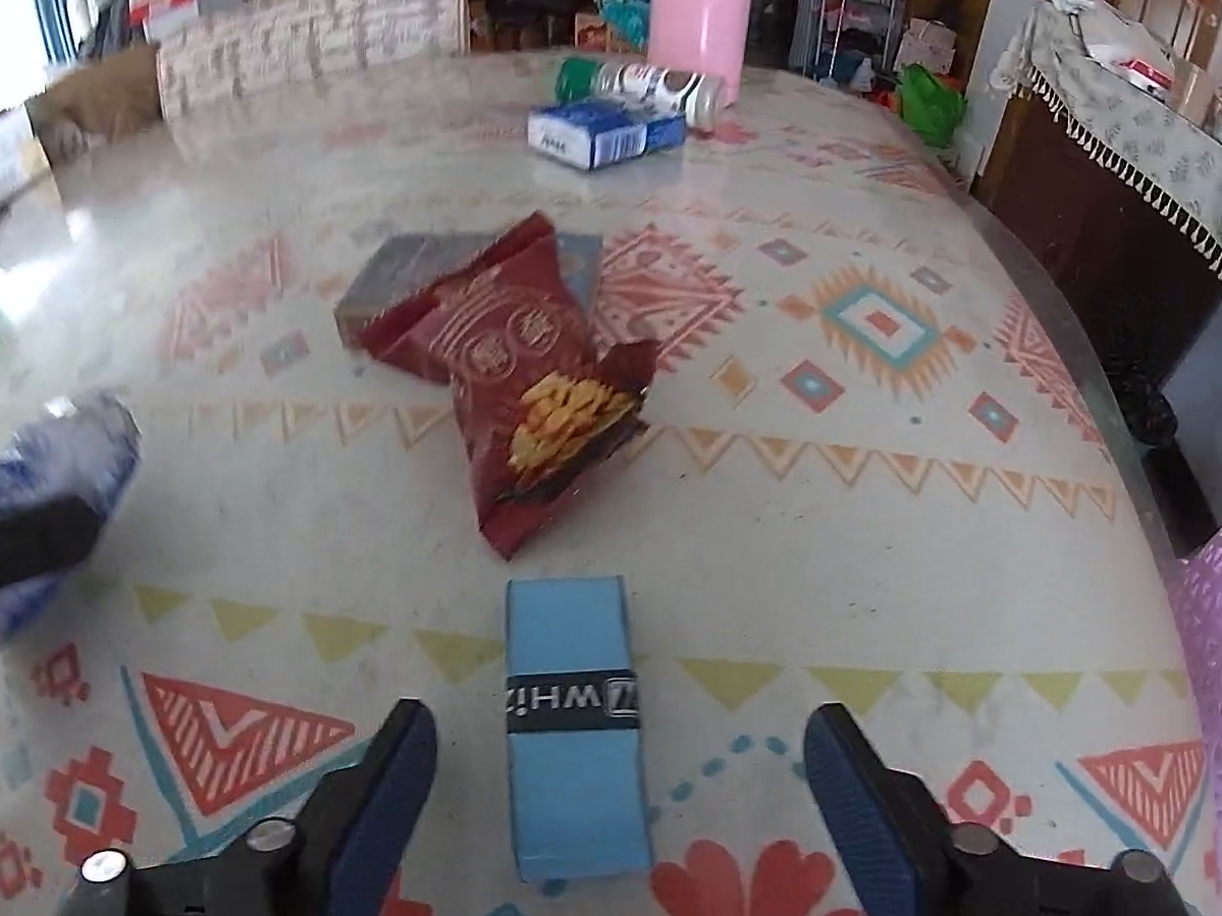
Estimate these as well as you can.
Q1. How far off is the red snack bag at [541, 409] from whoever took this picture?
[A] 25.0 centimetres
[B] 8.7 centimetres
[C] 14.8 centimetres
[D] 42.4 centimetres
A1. [C] 14.8 centimetres

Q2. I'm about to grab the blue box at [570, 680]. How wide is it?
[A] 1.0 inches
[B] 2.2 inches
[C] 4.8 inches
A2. [A] 1.0 inches

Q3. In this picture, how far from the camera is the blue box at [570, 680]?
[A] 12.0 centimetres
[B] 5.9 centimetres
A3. [A] 12.0 centimetres

